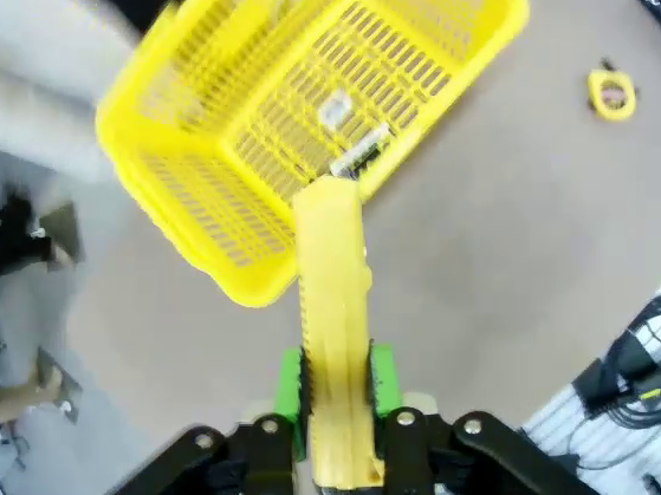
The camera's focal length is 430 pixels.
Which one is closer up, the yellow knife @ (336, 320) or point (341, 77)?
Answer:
the yellow knife @ (336, 320)
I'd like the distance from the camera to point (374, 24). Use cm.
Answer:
approx. 48.4 cm
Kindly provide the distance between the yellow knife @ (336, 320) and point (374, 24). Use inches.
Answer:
approx. 17.8 in
